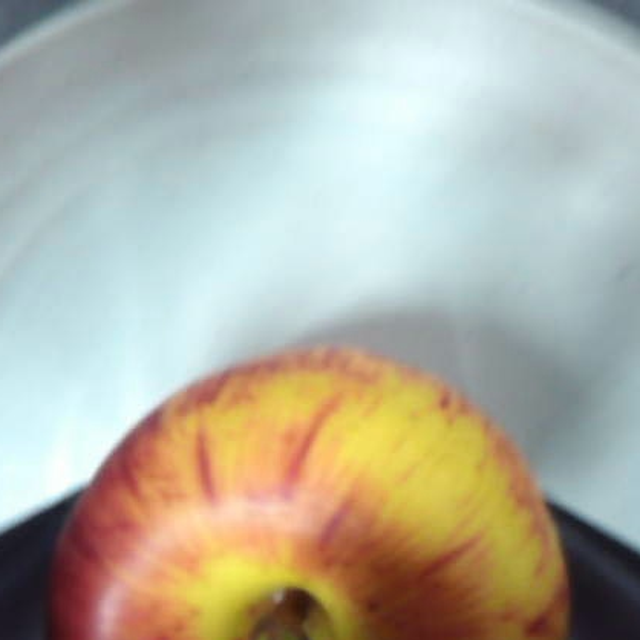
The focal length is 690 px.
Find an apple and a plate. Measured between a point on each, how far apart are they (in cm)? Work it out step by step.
Apple: pixel (310, 538), depth ≈ 7.5 cm
Plate: pixel (280, 201), depth ≈ 14.0 cm
Offset across the image ≈ 5.3 cm
Depth offset = 14.0 - 7.5 = 6.5 cm
Total distance = √(offset across the image² + depth offset²) = √(5.3² + 6.5²) = 8.4 cm
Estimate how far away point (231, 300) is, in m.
0.143
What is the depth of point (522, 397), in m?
0.140
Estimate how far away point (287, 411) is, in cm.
8.0
